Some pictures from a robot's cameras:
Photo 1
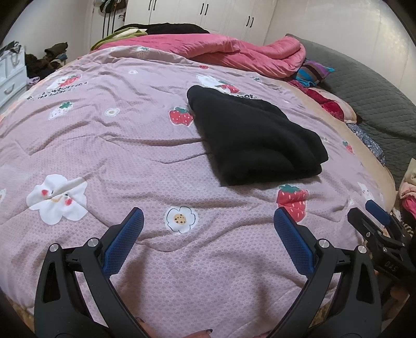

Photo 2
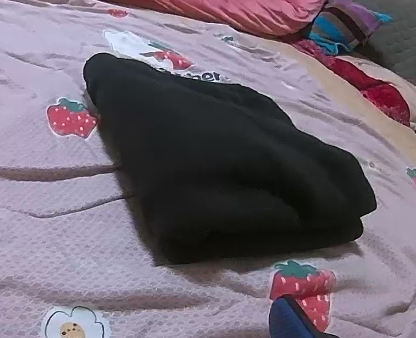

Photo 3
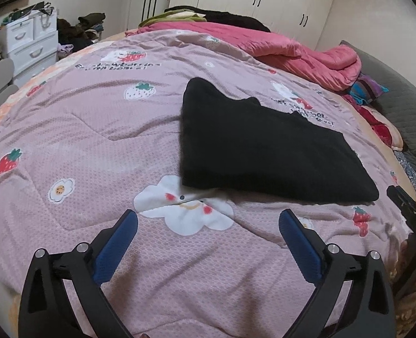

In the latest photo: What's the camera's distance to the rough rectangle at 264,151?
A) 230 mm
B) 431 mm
A
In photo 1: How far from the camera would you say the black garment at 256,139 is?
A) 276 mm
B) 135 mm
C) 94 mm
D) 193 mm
D
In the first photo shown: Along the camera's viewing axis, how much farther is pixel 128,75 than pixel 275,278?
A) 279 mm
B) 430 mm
A
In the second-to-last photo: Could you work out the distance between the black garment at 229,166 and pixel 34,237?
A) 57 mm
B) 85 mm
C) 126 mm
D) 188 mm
C
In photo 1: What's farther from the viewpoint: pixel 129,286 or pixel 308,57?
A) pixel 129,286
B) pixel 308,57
B
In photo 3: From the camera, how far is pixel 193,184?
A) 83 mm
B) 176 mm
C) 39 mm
B
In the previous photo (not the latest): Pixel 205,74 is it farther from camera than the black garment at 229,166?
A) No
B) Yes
B
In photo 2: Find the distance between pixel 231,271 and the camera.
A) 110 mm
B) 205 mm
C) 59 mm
B
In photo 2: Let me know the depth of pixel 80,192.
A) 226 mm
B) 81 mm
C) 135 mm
A
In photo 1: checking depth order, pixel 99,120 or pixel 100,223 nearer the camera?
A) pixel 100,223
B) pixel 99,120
A
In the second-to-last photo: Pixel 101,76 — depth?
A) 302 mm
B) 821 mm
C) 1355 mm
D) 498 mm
A
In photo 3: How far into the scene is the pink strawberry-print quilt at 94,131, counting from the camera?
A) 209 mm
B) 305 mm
A
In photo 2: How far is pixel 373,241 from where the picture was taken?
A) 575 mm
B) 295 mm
B
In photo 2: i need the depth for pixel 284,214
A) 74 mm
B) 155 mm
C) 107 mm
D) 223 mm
D
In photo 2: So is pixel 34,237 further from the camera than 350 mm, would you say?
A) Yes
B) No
B
